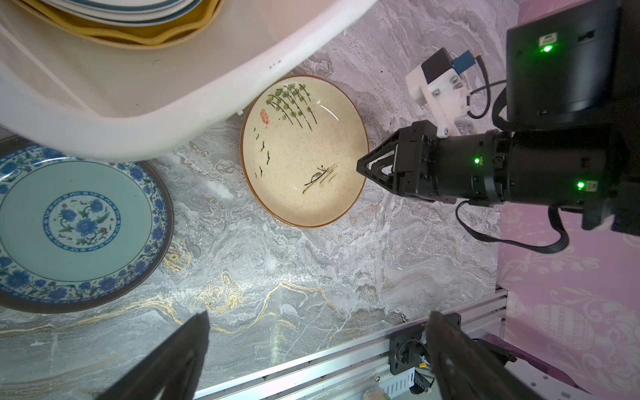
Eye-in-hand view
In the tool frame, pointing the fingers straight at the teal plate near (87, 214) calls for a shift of 22 cm left and 2 cm down.
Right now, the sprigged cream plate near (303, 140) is 25 cm from the gripper tips.
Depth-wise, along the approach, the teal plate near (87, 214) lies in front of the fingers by 13 cm.
